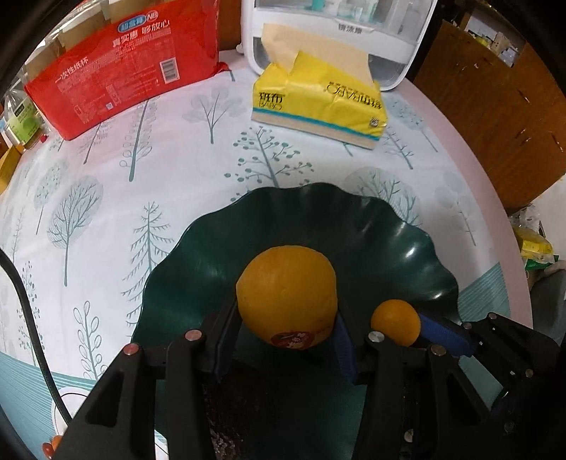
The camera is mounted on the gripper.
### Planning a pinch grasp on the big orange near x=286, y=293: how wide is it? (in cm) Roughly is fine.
5 centimetres.

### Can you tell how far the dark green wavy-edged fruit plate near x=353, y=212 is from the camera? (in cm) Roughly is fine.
15 centimetres.

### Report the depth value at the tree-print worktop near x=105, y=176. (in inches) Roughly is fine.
7 inches.

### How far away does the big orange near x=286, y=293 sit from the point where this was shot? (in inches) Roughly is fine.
4 inches.

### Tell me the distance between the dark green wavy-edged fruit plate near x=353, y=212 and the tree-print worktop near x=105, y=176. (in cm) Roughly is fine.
24 centimetres.

